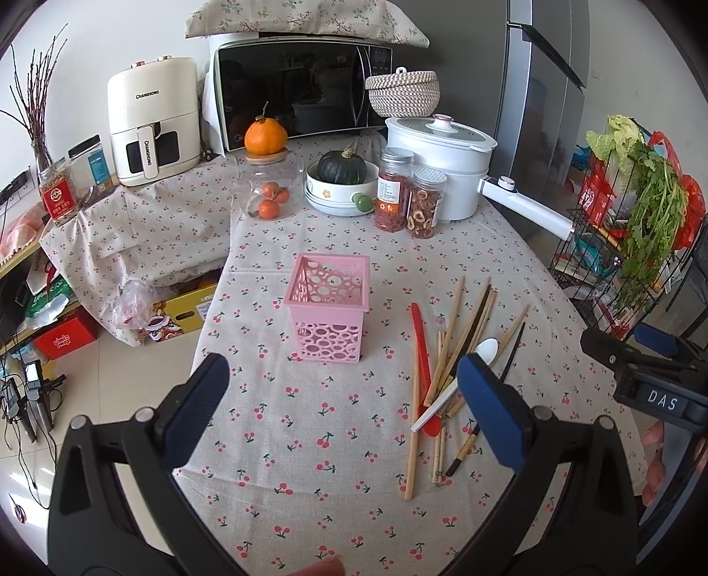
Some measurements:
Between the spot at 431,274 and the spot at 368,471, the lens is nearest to the spot at 368,471.
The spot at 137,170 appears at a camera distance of 45.1 centimeters.
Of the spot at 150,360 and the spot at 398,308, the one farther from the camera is the spot at 150,360.
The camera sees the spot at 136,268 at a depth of 52.3 centimeters.
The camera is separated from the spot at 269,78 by 45.1 centimeters.
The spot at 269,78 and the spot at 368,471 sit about 67.8 centimeters from each other.
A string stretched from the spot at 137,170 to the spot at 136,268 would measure 23.4 centimeters.
